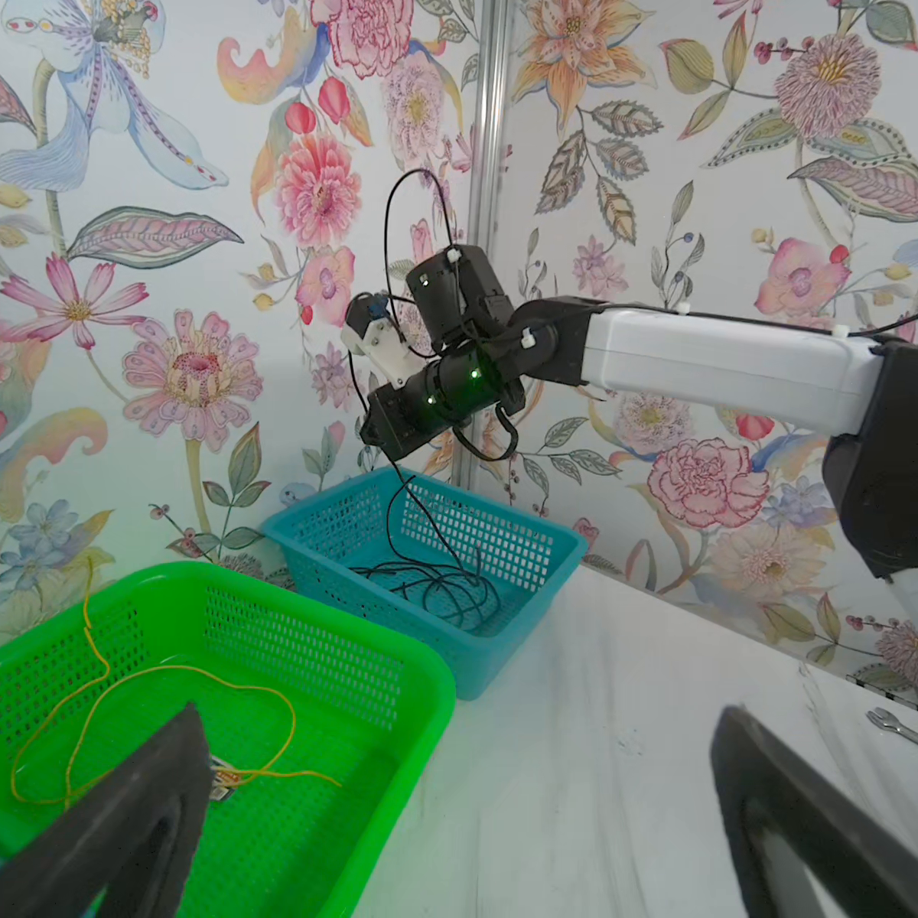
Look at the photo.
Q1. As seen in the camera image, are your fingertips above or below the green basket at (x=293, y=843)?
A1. above

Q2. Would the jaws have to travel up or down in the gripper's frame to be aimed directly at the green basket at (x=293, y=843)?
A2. down

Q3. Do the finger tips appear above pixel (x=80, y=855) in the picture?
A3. yes

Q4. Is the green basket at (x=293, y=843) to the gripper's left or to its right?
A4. left

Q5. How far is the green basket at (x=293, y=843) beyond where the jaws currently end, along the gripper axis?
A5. 16.7 cm

